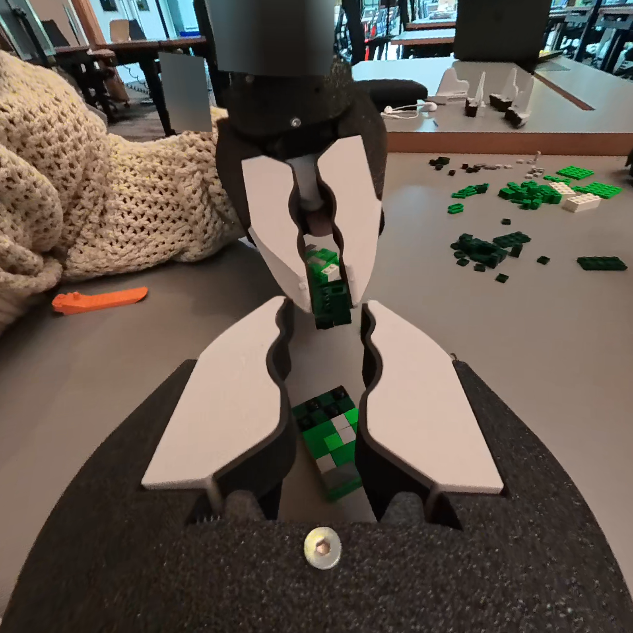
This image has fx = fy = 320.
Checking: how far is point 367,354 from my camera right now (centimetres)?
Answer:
10 centimetres.
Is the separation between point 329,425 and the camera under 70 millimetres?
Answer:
No.
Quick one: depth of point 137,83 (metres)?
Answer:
4.64 metres.
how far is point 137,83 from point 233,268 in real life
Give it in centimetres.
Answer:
587 centimetres.
